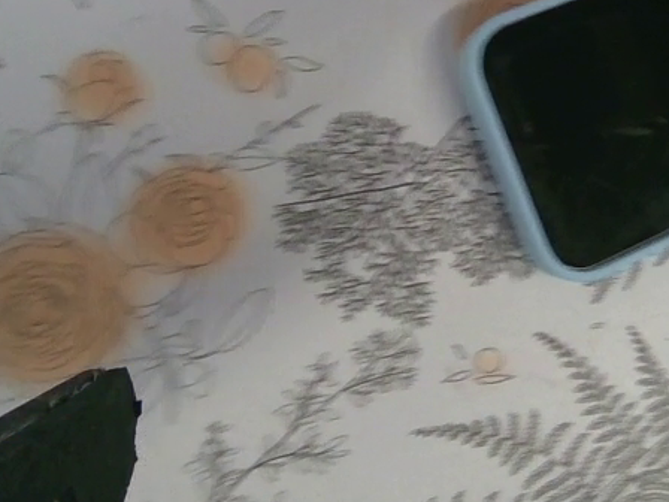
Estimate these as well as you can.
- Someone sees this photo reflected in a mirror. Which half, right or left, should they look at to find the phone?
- left
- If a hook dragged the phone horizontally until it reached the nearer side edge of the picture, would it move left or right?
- right
